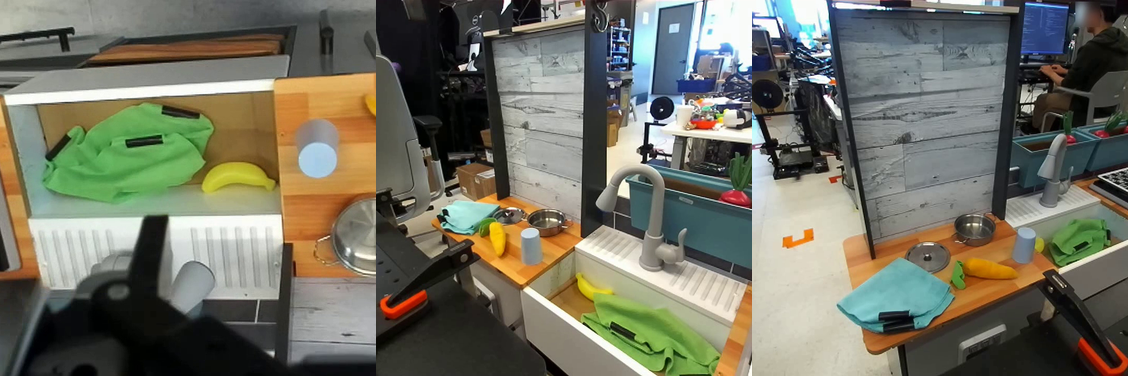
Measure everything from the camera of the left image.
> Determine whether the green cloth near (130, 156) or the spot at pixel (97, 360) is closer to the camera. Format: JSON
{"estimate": "spot at pixel (97, 360)"}
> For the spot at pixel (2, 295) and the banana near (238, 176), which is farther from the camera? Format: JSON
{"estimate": "banana near (238, 176)"}
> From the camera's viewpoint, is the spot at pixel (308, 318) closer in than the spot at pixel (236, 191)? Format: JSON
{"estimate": true}
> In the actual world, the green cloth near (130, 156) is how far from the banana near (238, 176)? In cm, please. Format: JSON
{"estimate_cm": 14.7}
